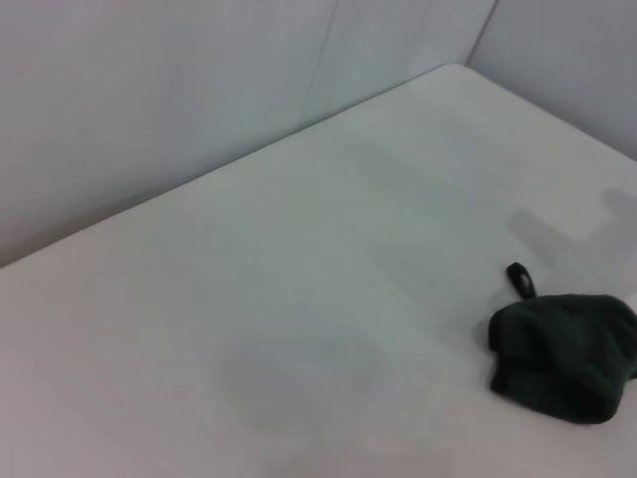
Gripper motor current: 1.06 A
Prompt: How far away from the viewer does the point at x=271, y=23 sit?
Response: 17.9 in

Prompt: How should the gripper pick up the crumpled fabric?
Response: Pinch a raised fold from above and lift slowly, since the fabric is soft and will change shape.

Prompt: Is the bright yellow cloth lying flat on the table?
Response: The cloth is very dark, not bright yellow, and it is crumpled rather than flat.

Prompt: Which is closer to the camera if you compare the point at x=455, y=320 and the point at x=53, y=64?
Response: The point at x=53, y=64

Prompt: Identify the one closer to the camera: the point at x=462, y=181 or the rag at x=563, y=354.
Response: The rag at x=563, y=354

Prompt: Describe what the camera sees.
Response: A plain, pale tabletop fills most of the view, with light grey upright panels or walls behind it. A crumpled dark cloth with a small loop lies toward the right side, and the rest of the surface is empty apart from soft shadows.

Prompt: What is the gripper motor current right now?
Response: 1.06 A

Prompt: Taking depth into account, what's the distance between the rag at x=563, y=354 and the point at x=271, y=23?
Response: 12.3 in

